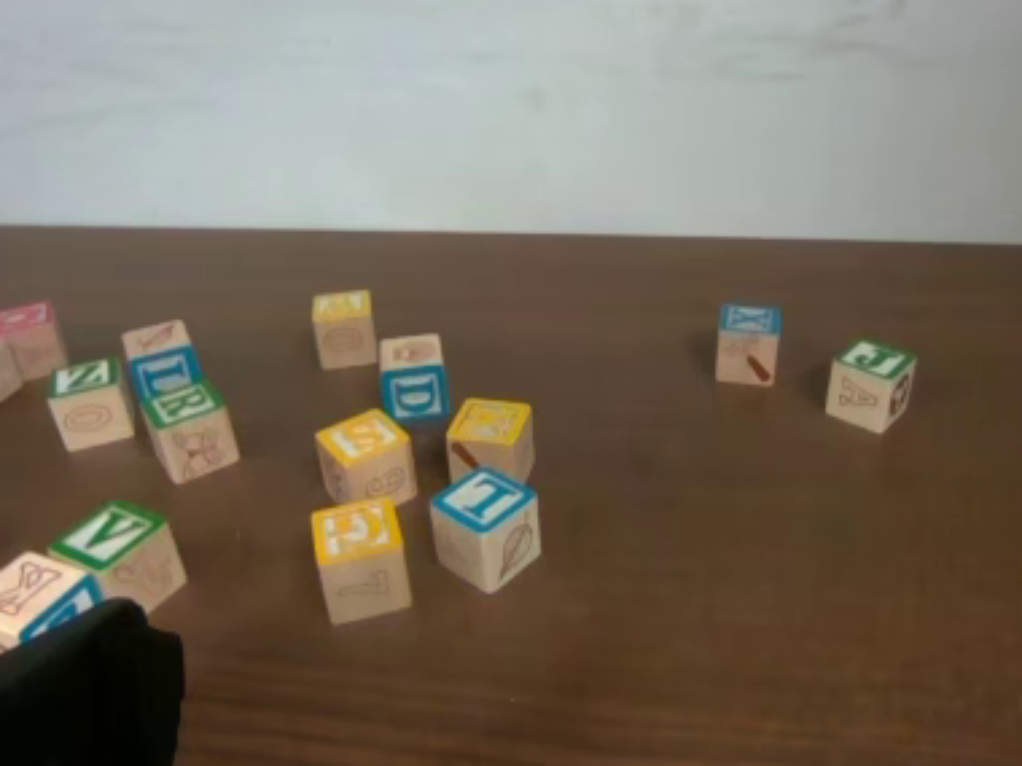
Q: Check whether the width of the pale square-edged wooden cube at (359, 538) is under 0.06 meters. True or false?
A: true
